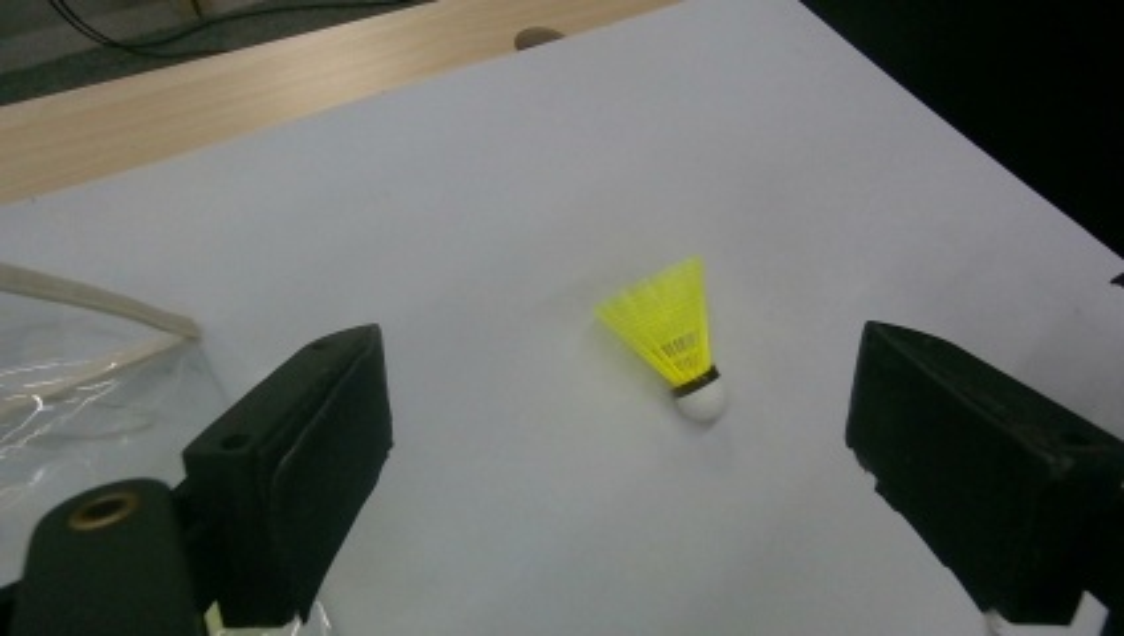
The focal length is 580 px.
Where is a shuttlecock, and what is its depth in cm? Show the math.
Location: (653, 314)
Endpoints: (645, 279), (714, 417)
Size in the image = √((714 − 645)² + (417 − 279)²) = 154 px
Physical size ≈ 8.1 cm
Distance from the camera = focal length × physical size / size in the image = 580 × 8.1 / 154 = 30.5 cm
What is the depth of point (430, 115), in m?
0.381
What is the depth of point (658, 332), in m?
0.289
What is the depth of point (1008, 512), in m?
0.064
